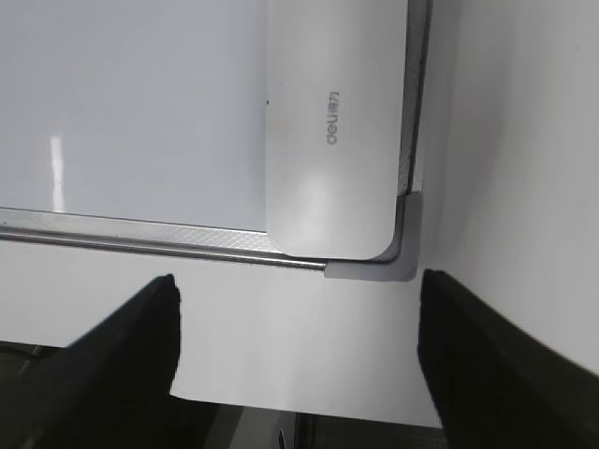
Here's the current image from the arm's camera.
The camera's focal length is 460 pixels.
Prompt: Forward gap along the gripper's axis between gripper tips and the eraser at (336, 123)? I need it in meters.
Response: about 0.112 m

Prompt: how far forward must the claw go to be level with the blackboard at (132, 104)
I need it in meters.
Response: about 0.155 m

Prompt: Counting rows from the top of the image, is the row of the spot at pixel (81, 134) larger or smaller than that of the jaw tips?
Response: smaller

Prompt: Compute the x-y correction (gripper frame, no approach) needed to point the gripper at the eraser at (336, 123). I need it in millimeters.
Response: 21 mm right, 20 mm up

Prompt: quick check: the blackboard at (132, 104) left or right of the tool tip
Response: left

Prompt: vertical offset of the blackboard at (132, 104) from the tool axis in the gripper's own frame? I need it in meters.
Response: 0.020 m up

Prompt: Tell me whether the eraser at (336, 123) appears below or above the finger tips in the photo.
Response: above

